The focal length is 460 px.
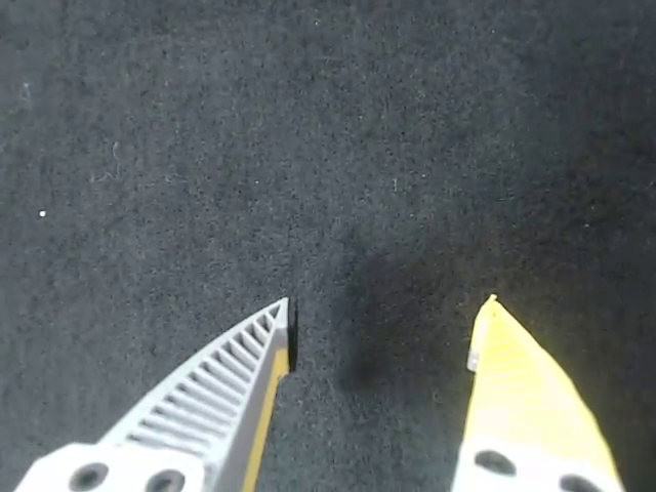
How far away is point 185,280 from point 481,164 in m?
0.103

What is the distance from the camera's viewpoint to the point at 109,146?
16.5cm

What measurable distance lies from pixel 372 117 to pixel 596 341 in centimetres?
9.6

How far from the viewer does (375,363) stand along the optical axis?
0.146m

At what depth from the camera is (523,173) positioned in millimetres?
145

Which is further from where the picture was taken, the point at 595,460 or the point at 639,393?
the point at 639,393

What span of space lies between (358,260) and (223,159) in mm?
57

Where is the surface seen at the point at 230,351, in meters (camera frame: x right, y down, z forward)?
(-0.020, 0.025, 0.105)

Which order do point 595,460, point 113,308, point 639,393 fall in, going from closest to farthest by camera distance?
point 595,460, point 639,393, point 113,308

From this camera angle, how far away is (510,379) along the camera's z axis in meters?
0.095

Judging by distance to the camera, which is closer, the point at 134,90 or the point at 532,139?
the point at 532,139

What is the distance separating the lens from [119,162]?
16.4 cm

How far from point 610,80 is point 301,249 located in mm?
110

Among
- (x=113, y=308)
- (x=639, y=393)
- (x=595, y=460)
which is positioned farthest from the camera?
(x=113, y=308)

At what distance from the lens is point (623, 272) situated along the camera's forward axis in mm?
138

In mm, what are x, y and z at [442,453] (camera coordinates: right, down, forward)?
(37, 64, 140)

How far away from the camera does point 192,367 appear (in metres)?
0.096

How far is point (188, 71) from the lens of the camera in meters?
0.164

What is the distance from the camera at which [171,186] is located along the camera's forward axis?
16.1cm

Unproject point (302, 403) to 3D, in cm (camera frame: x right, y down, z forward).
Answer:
(-0.5, 5.2, 14.8)

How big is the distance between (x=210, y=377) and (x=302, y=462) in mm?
68

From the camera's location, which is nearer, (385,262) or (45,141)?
(385,262)

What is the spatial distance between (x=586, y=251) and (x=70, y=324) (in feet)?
0.554
